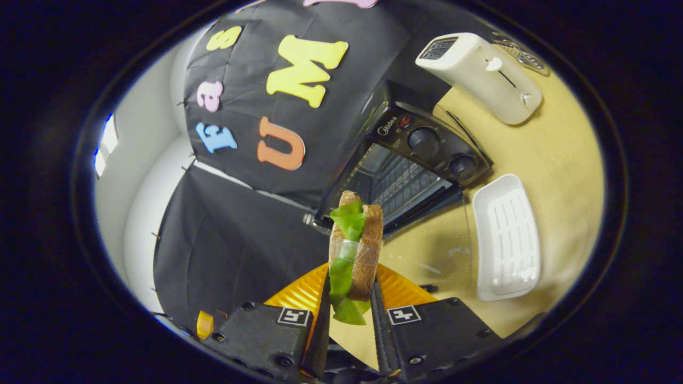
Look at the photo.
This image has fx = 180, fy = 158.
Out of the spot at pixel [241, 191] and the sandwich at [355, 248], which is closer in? the sandwich at [355, 248]
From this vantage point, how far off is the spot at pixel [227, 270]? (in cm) approximately 88.9 cm
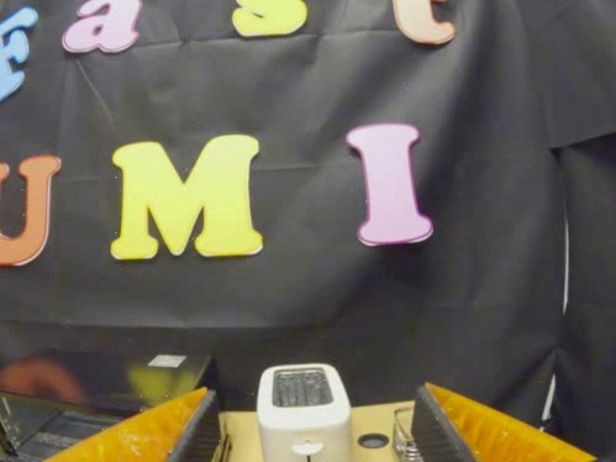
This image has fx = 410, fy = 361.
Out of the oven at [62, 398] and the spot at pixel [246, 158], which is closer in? the oven at [62, 398]
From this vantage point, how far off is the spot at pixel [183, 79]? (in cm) approximately 84.7 cm
